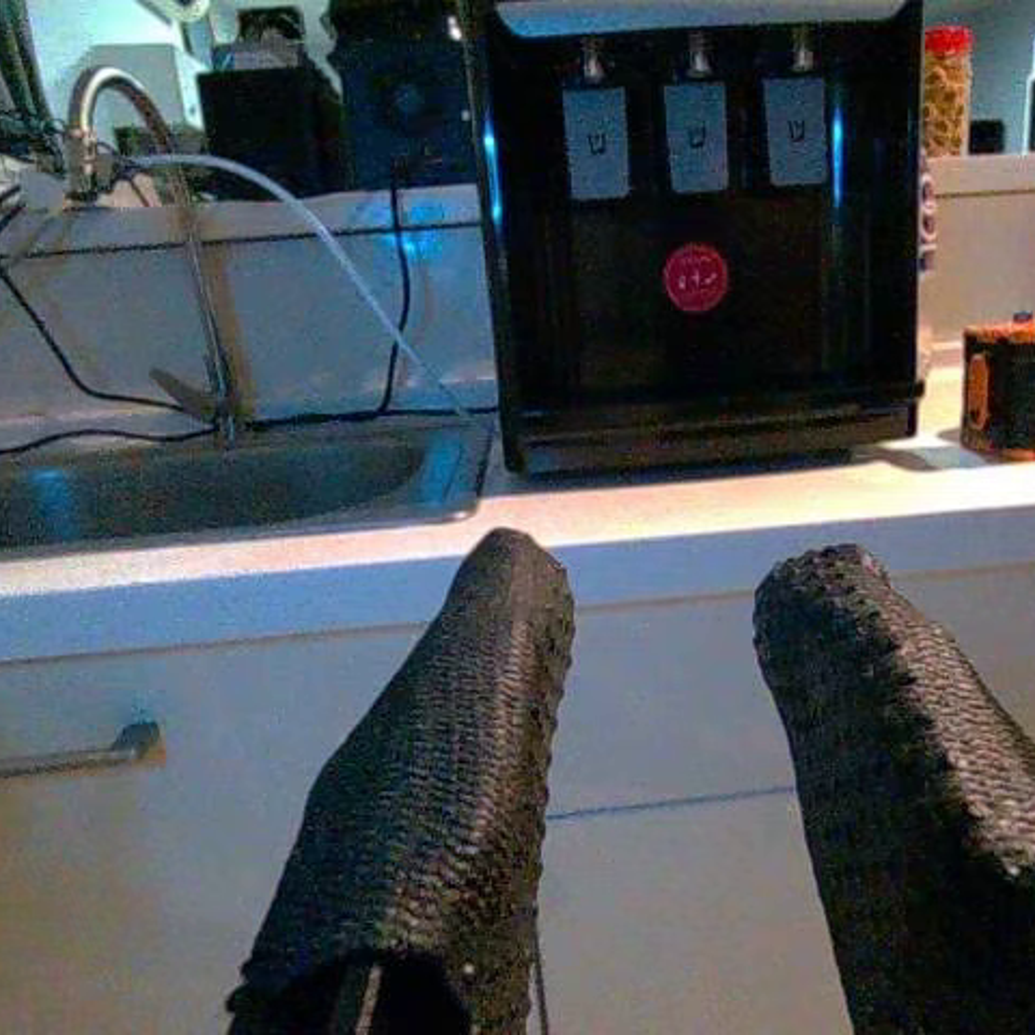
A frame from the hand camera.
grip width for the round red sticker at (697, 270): 0.043 m
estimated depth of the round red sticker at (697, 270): 0.573 m
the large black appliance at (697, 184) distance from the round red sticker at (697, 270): 0.054 m
